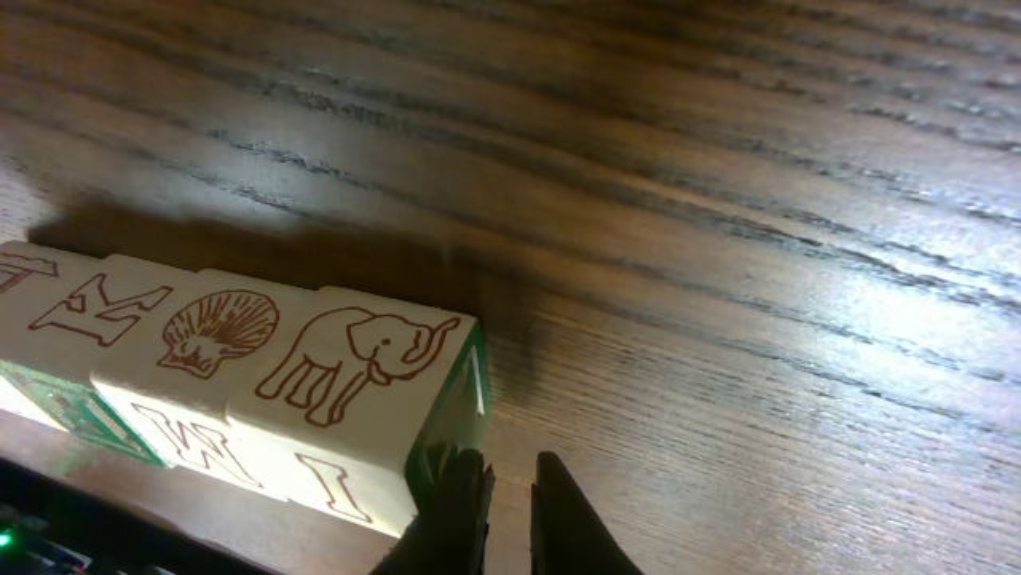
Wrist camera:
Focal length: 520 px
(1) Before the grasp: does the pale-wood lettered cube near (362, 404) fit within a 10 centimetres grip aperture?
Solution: Yep.
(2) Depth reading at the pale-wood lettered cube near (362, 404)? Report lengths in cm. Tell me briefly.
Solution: About 7.9 centimetres from the camera.
